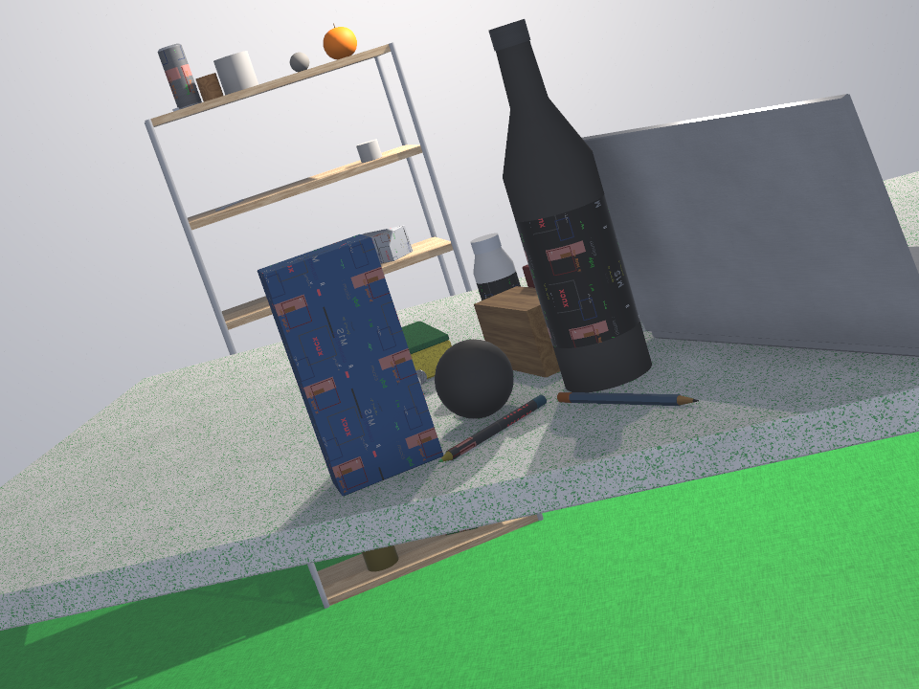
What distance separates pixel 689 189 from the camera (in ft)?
2.981

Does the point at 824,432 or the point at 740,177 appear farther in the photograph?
the point at 740,177

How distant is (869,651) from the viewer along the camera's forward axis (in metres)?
1.876

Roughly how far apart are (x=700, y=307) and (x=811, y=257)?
0.150 metres

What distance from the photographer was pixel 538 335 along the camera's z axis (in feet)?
3.429

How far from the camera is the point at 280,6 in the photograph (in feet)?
13.714

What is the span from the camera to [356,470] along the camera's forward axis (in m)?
0.914

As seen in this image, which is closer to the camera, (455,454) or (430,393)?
(455,454)

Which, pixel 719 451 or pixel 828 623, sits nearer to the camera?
pixel 719 451

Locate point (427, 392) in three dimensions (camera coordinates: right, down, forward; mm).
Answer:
(-31, 46, 1125)

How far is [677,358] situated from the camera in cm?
99.0

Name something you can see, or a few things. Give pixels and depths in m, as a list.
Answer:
- bottle (566,231): 0.936 m
- pencil (624,398): 0.913 m

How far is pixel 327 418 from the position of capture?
901 millimetres

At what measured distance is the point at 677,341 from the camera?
3.403 feet

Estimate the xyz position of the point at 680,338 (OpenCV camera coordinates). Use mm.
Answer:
(193, -5, 1034)

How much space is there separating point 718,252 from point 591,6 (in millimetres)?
3759

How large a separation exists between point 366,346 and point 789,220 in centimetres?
32.5

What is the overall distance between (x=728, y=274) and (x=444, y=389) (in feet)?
0.806
